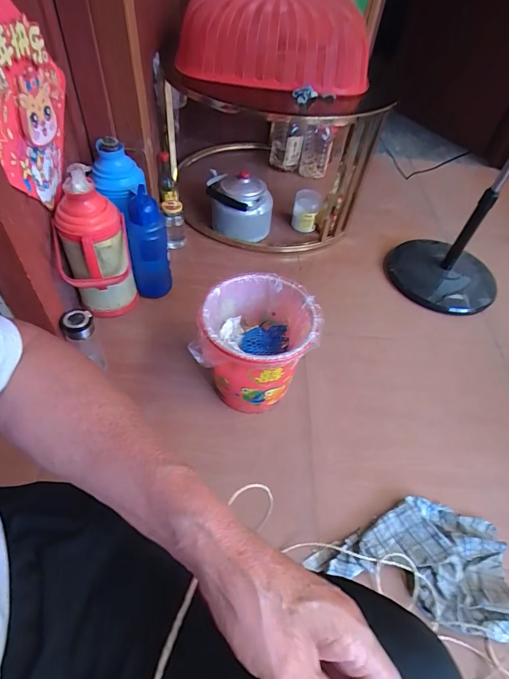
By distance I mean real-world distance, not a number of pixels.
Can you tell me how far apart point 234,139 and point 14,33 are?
113.6 centimetres

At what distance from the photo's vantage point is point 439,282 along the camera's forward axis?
1298 millimetres

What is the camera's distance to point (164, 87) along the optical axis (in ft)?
3.648

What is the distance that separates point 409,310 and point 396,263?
0.195m

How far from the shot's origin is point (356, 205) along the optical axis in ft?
4.659

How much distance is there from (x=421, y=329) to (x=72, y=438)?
1.071 metres

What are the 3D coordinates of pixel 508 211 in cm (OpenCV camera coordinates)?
(101.0, -50.8, 151.2)

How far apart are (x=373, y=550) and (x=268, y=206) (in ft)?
3.335

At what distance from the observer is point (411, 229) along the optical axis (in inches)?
56.85

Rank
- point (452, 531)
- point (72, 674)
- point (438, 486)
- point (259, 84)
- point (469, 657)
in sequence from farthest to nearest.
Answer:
1. point (259, 84)
2. point (438, 486)
3. point (452, 531)
4. point (469, 657)
5. point (72, 674)

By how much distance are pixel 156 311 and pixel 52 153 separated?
46.8cm

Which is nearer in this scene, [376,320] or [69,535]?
[69,535]

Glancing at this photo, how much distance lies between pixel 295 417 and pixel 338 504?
21.1cm

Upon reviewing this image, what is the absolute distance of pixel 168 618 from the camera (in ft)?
1.007

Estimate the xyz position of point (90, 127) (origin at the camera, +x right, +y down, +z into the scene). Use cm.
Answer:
(-43.3, -55.9, 100.4)

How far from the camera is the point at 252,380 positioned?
2.612 ft

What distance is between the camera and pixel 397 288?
1.276 m

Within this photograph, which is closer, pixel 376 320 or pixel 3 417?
pixel 3 417

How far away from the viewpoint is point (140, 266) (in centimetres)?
106.4

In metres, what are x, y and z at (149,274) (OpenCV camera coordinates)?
(-0.297, -0.186, 1.080)

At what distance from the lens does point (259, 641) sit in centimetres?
21.4

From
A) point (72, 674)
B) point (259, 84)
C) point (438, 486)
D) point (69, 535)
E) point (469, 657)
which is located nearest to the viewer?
point (72, 674)

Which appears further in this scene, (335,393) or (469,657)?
(335,393)
